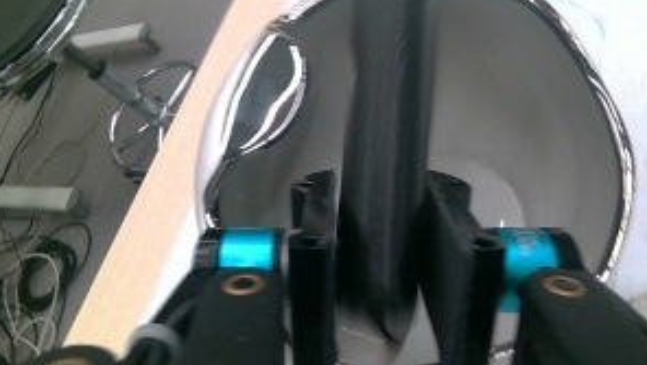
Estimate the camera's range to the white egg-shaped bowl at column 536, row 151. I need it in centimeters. Approximately 17 cm.
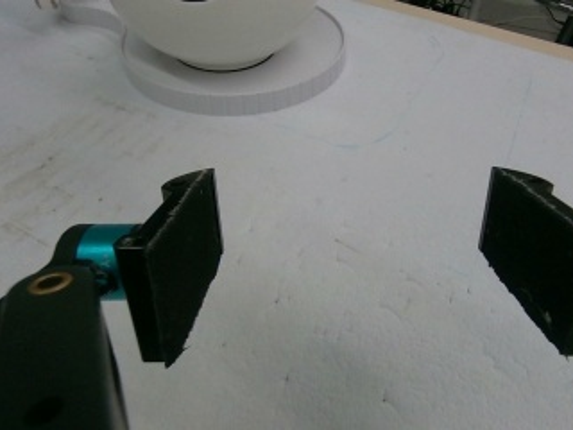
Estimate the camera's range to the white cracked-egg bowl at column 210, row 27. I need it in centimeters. Approximately 22 cm.
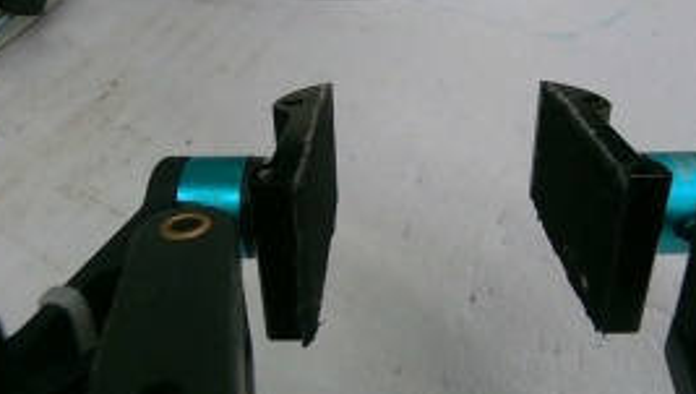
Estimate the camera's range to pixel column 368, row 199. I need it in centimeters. Approximately 18 cm.
